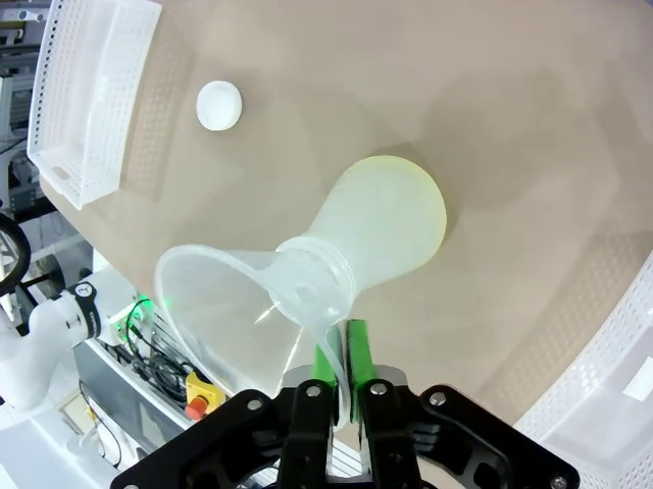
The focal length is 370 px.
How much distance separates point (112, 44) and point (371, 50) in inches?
11.31

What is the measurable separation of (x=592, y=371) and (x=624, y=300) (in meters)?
0.071

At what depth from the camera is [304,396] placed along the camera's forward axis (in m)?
0.099

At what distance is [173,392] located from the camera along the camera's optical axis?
0.788 meters

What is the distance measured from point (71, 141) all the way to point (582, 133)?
2.257 feet

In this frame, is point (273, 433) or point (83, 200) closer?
point (273, 433)

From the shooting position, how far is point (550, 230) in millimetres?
273

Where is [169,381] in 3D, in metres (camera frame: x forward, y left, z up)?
(0.776, 0.373, -0.307)

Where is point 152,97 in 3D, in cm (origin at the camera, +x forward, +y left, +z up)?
(39.6, 21.9, 19.1)

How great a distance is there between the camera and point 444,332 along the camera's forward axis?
1.114 feet

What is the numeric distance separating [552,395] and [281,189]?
0.339 meters

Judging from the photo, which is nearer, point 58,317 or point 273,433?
point 273,433

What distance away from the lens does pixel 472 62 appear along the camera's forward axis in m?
0.257

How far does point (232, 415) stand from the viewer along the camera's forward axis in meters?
0.092

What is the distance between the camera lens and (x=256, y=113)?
1.143 ft

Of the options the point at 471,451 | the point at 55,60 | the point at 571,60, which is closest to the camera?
the point at 471,451

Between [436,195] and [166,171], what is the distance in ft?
1.050

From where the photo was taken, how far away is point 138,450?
0.980 metres

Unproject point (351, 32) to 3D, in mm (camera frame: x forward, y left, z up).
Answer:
(287, -20, 193)

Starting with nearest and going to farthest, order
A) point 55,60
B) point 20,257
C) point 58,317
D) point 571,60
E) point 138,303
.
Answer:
point 571,60 < point 20,257 < point 55,60 < point 58,317 < point 138,303

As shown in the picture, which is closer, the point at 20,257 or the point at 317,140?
the point at 317,140

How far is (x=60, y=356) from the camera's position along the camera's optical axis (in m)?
0.565

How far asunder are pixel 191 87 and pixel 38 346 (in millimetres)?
529
